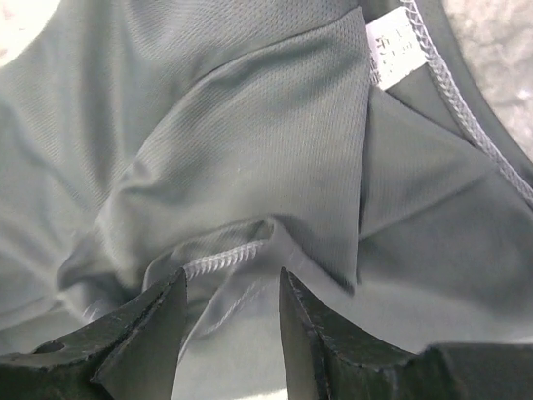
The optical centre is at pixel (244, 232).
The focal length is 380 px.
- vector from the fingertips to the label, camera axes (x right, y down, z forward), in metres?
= (0.060, -0.081, -0.015)
